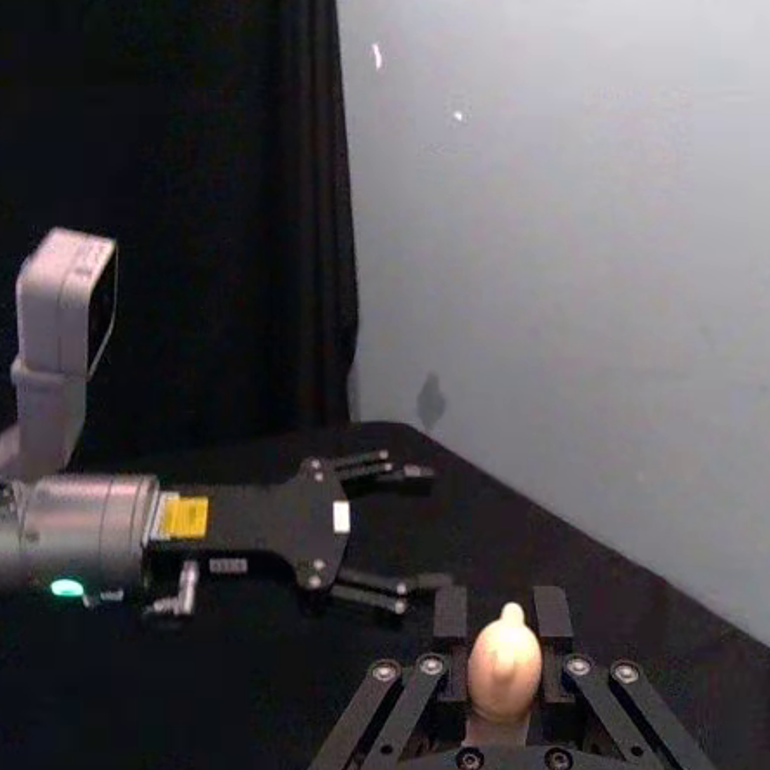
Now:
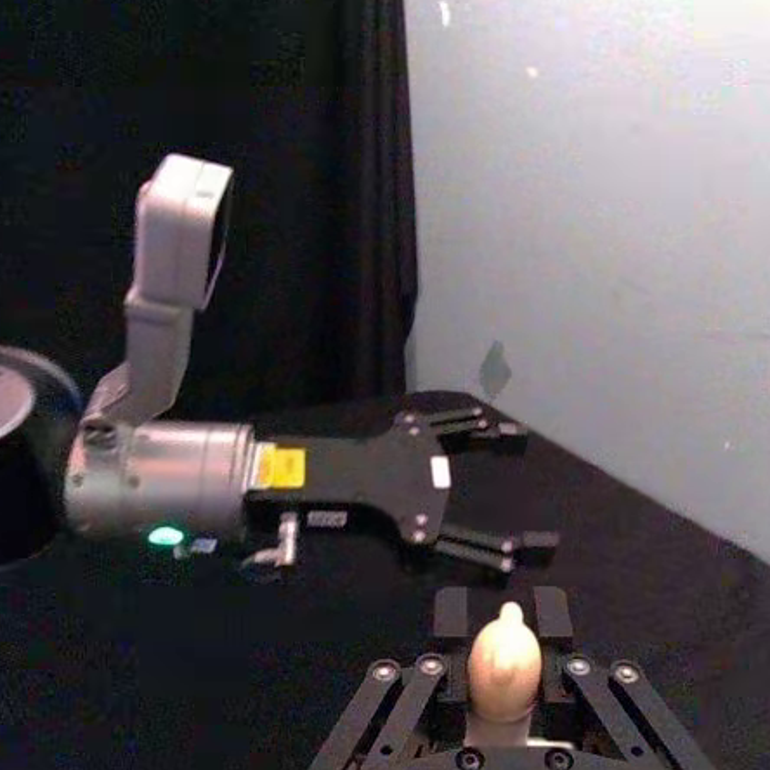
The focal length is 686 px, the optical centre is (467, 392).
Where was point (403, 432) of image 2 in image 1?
[308, 478]
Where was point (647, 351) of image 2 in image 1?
[567, 384]
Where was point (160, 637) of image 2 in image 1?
[76, 680]
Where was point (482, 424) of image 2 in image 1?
[388, 466]
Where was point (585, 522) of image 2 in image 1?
[507, 552]
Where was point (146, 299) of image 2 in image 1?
[31, 368]
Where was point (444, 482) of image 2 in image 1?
[344, 527]
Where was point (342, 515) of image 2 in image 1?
[243, 562]
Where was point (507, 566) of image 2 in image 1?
[400, 607]
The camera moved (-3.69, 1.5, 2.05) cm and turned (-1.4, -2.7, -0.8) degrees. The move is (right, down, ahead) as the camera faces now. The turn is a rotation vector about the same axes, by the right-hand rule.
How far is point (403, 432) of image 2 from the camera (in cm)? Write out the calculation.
In image 1: (308, 478)
Lens distortion: small
Corrected for the turn = (308, 478) rotated by (1.4, 2.7, 0.8) degrees = (341, 458)
Parallax in x = 341 - 403 = -62 px
Pixels from centre = 341 - 467 = -126 px
Depth = (focal length * move right - pixels from centre * move ahead) / parallax = (686 * (-3.69) - (-126) * 2.05) / (-62) = (-2531.34 - (-258.3)) / (-62) = -2273.04 / (-62) = 36.7 cm
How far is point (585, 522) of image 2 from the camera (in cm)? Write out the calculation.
In image 1: (507, 552)
Lens distortion: small
Corrected for the turn = (507, 552) rotated by (1.4, 2.7, 0.8) degrees = (537, 536)
Parallax in x = 537 - 585 = -48 px
Pixels from centre = 537 - 467 = 70 px
Depth = (focal length * move right - pixels from centre * move ahead) / parallax = (686 * (-3.69) - 70 * 2.05) / (-48) = (-2531.34 - 143.5) / (-48) = -2674.84 / (-48) = 55.7 cm
